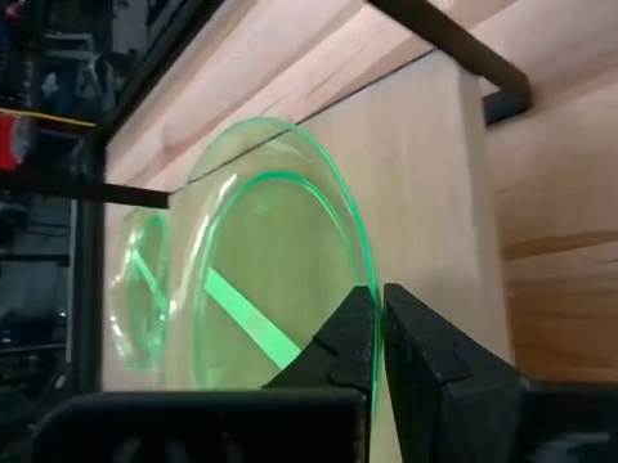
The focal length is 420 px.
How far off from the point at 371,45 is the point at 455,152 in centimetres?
11.5

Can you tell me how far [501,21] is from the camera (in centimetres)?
14.8

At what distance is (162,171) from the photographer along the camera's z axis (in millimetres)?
402

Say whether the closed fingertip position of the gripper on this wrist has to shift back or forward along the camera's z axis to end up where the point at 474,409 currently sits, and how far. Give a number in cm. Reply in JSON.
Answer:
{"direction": "back", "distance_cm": 6.0}

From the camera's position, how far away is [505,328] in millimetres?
102

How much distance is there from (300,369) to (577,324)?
10.3 centimetres

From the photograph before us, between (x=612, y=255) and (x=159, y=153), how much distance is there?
1.263 ft

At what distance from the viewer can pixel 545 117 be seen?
0.440 feet

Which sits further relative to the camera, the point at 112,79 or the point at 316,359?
the point at 112,79

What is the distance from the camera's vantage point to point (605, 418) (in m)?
0.033

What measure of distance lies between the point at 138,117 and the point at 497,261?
45.6cm

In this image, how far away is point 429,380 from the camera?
0.063 meters

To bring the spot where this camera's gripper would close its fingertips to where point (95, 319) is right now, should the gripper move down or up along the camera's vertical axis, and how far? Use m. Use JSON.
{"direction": "down", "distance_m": 0.088}

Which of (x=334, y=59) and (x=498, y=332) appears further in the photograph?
(x=334, y=59)

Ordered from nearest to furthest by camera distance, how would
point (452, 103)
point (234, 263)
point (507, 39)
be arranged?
1. point (452, 103)
2. point (507, 39)
3. point (234, 263)

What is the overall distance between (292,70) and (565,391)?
0.802 ft

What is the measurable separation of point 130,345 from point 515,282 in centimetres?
40.0

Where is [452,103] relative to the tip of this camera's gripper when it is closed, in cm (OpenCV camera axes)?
(2.0, -5.3, 0.2)

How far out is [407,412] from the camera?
0.076m

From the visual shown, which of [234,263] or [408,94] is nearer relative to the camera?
[408,94]

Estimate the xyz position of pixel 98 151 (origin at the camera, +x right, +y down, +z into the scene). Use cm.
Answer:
(-27.5, -10.6, 56.8)

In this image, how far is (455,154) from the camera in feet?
0.354

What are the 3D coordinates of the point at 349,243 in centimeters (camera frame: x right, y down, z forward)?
(1.3, 0.4, 13.3)

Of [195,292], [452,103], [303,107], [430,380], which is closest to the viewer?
[430,380]

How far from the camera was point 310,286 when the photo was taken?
146 millimetres

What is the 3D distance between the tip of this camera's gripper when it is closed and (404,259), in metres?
0.017

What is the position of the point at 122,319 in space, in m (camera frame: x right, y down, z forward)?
(-0.197, 0.094, 0.458)
